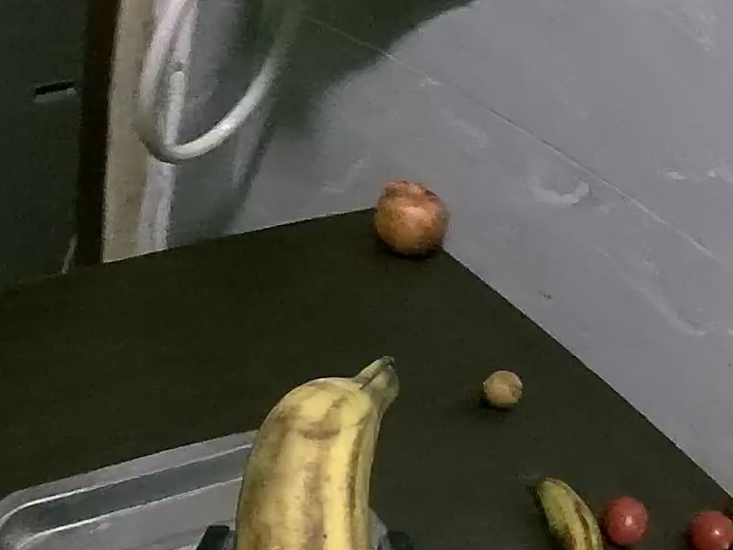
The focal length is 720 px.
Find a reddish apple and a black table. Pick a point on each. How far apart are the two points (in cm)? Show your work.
Reddish apple: pixel (408, 218), depth: about 59.8 cm
Black table: pixel (155, 340), depth: about 48.1 cm
Offset in the image plane: about 21.8 cm
Depth offset = 59.8 - 48.1 = 11.7 cm
Straight-line distance = sqrt(offset in the image plane^2 + depth offset^2) = sqrt(21.8^2 + 11.7^2) = 24.7 cm
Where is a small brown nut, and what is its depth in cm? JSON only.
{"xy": [502, 388], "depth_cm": 48.6}
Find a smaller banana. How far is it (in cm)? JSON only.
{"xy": [572, 548], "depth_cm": 38.6}
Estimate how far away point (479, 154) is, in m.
0.59
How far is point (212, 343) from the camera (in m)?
0.49
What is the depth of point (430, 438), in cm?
46.6
